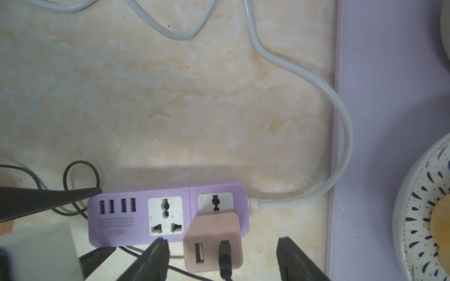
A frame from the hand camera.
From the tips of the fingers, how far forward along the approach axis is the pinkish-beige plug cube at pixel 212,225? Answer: 2.0 cm
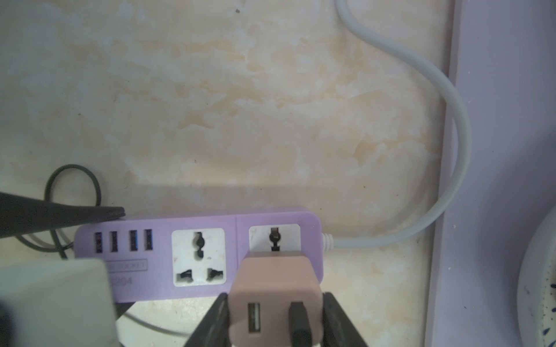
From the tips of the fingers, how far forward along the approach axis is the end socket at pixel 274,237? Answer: 2.9 cm
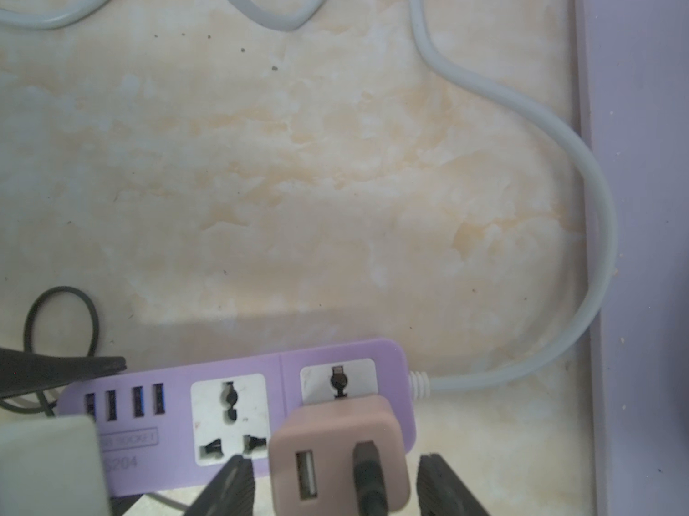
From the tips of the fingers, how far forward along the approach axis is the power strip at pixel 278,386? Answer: 3.3 cm
